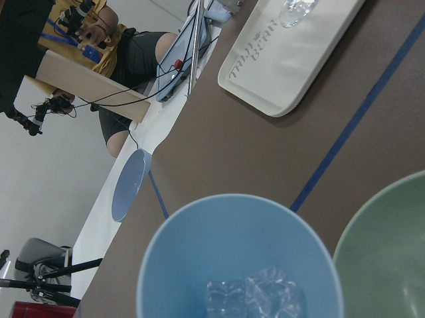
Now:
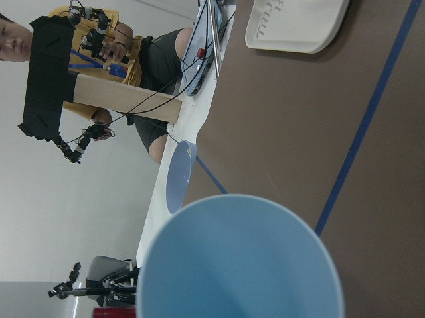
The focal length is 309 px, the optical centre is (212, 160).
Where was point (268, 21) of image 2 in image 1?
[242, 66]
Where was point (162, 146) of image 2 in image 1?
[121, 141]
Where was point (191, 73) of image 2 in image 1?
[165, 80]
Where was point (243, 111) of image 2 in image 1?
[201, 144]
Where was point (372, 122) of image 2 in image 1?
[305, 202]
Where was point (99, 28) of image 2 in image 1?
[80, 8]
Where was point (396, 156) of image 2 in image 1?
hidden
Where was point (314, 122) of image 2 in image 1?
[259, 182]
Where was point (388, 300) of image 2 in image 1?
out of view
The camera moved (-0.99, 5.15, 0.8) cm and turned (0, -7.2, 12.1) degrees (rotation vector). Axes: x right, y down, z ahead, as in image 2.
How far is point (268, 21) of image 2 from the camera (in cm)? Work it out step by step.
Match in image 1: (242, 66)
Lens distortion: small
Corrected for the turn = (242, 66) rotated by (0, 7.2, -12.1) degrees = (261, 56)
Shift in y = 56 − 21 = 35 px
Pixels from centre = 56 − 160 = -104 px
Depth = (focal length × move down − pixels from centre × move ahead) ÷ shift = (309 × 5.15 − (-104) × 0.8) ÷ 35 = (1591.35 − (-83.2)) ÷ 35 = 1674.55 ÷ 35 = 47.8 cm
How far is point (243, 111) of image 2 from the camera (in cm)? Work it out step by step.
Match in image 1: (201, 144)
Lens distortion: small
Corrected for the turn = (201, 144) rotated by (0, 7.2, -12.1) degrees = (236, 143)
Shift in y = 143 − 111 = 32 px
Pixels from centre = 143 − 160 = -17 px
Depth = (focal length × move down − pixels from centre × move ahead) ÷ shift = (309 × 5.15 − (-17) × 0.8) ÷ 32 = (1591.35 − (-13.6)) ÷ 32 = 1604.95 ÷ 32 = 50.2 cm
